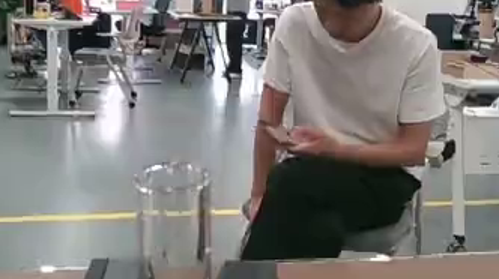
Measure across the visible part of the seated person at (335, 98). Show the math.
Real size: about 46.9 cm
Edges: (263, 88), (443, 115)
Apparent size = sqrt((443 - 263)^2 + (115 - 88)^2) = 182 px
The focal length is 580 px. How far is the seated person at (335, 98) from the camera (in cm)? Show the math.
Depth = focal length * real size / apparent size = 580 * 46.9 / 182 = 149.5 cm
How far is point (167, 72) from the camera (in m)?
6.485
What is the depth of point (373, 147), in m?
1.449
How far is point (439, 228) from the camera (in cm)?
264.9
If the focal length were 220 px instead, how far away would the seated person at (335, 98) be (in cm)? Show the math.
Depth = focal length * real size / apparent size = 220 * 46.9 / 182 = 56.7 cm
